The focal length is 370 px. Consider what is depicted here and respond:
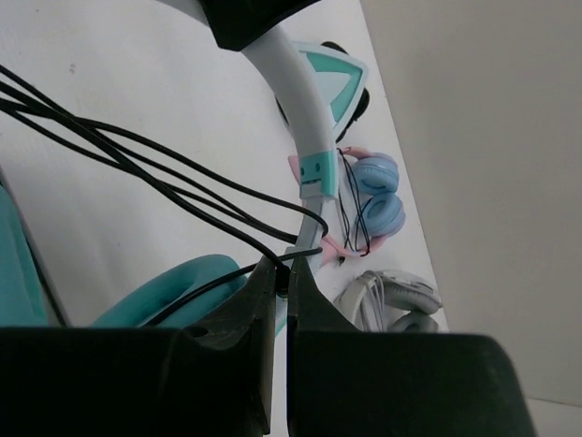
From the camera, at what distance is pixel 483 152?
69.2 centimetres

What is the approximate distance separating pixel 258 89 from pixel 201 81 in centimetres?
9.4

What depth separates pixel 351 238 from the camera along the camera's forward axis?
614 mm

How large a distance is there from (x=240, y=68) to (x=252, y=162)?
0.128 m

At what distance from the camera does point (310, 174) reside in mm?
191

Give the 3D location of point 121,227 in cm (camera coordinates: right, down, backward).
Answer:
(-16.3, 0.9, -35.5)

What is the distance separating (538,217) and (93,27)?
29.35 inches

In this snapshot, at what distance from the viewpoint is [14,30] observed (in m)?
0.312

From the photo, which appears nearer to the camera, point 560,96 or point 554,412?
point 560,96

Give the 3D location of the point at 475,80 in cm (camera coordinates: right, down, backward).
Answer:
(33.9, -25.4, -66.0)

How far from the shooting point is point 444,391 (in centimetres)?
3.0

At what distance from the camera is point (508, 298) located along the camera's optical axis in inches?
29.56

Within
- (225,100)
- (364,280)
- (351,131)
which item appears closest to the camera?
(225,100)

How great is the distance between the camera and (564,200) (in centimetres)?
63.0

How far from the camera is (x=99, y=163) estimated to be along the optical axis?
13.64 inches

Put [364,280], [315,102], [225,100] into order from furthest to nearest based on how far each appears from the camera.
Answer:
[364,280] > [225,100] > [315,102]

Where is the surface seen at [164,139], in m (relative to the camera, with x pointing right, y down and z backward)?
(-0.137, -0.085, -0.398)

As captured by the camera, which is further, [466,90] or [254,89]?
[466,90]

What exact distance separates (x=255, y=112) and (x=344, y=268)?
0.281 meters

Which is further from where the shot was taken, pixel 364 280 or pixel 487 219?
pixel 487 219

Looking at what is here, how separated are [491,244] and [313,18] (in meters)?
0.556

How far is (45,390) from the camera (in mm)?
31

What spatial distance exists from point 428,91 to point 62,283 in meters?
0.694
